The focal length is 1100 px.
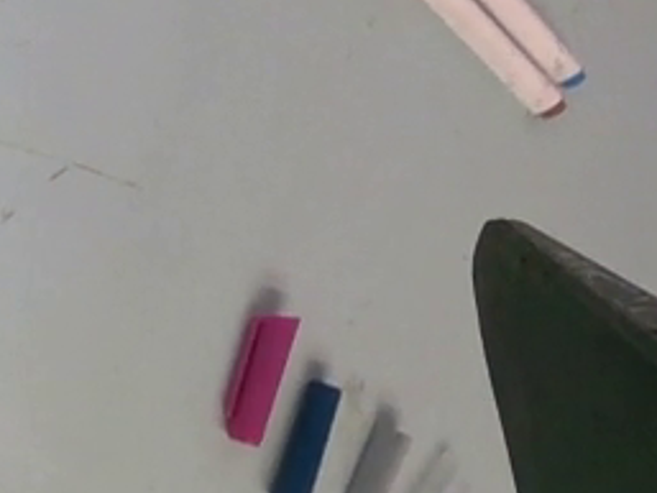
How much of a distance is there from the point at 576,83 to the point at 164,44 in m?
0.189

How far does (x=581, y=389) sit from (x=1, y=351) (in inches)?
8.27

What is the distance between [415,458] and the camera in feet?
1.348

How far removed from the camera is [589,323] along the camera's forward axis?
117mm

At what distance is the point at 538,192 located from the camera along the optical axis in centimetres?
44.3

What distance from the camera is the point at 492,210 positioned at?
1.393 ft

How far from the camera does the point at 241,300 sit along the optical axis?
0.350 metres

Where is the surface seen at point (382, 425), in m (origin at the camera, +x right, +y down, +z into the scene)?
(0.017, 0.061, 0.396)

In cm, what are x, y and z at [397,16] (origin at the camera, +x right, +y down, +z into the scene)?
(2.3, -8.0, 38.2)

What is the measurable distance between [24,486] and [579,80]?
10.29 inches

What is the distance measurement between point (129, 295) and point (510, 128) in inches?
6.93

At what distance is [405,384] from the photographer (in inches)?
15.86

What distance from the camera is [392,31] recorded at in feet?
1.252

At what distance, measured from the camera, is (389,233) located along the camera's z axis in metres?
0.390

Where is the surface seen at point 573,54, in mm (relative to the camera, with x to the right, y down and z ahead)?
(93, -75, 435)

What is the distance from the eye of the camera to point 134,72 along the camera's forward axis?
31.3cm
